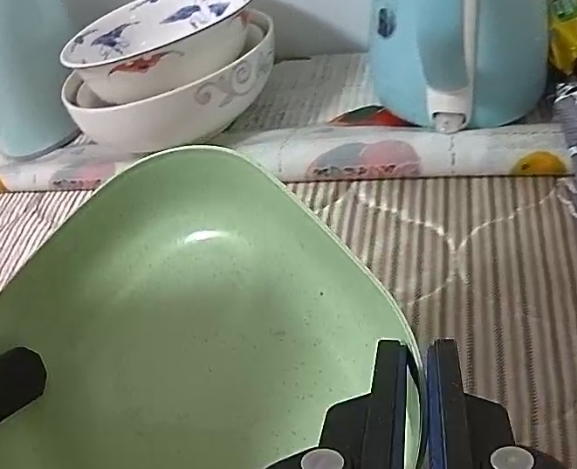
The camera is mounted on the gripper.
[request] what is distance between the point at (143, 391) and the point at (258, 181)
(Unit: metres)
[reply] About 0.078 metres.
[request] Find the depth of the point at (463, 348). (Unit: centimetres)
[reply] Around 28.1 centimetres.
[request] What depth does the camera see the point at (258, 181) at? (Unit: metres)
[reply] Depth: 0.161 metres.
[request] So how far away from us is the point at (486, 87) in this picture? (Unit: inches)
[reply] Roughly 13.9 inches.
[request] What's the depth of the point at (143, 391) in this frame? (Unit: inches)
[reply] Close to 6.7 inches.
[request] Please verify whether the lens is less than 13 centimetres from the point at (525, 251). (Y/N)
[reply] N
